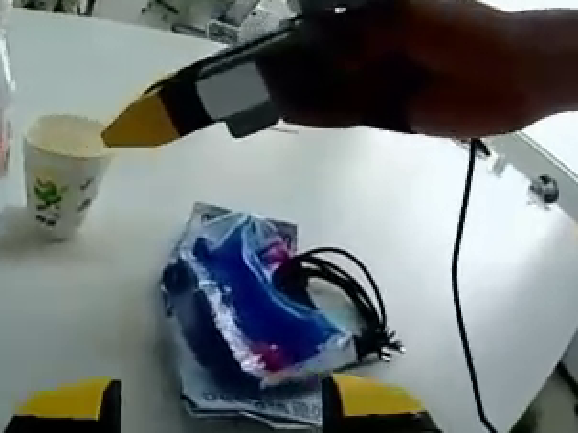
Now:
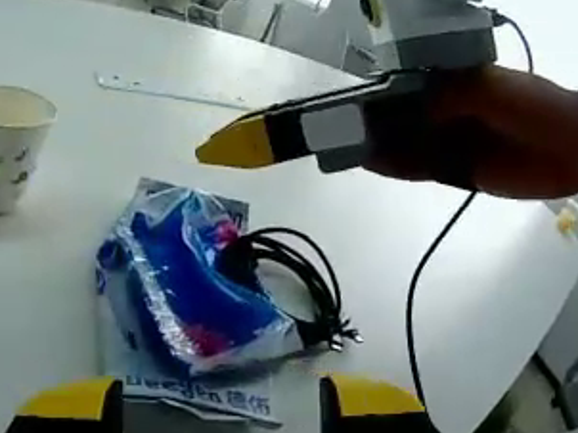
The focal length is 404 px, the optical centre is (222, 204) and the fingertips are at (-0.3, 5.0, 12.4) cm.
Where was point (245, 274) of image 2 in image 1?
[300, 293]
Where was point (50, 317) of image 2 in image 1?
[117, 338]
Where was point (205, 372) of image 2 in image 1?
[274, 386]
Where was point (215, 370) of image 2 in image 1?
[282, 384]
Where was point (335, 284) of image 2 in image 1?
[379, 299]
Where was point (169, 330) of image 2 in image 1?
[238, 347]
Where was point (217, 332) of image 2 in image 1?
[282, 348]
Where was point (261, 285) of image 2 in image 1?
[314, 302]
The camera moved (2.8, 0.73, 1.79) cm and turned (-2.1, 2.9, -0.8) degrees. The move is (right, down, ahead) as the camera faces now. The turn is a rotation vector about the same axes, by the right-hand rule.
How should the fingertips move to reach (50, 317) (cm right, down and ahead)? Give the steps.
Match in image 1: (117, 338)
Lens distortion: too large to triangulate
Estimated depth ≈ 23.0 cm
Right of the camera ≈ -10.8 cm
Down from the camera ≈ 7.1 cm
From the fingertips = (right, down, depth) − fingertips = (-10.8, 7.1, 23.0) − (-0.3, 5.0, 12.4) = (-10.5, 2.1, 10.6) cm
Between the fingers? no
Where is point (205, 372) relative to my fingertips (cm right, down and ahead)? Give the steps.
Match in image 1: (274, 386)
Lens distortion: too large to triangulate
Estimated depth ≈ 21.2 cm
Right of the camera ≈ -0.9 cm
Down from the camera ≈ 9.4 cm
From the fingertips = (right, down, depth) − fingertips = (-0.9, 9.4, 21.2) − (-0.3, 5.0, 12.4) = (-0.6, 4.4, 8.8) cm
Between the fingers? no
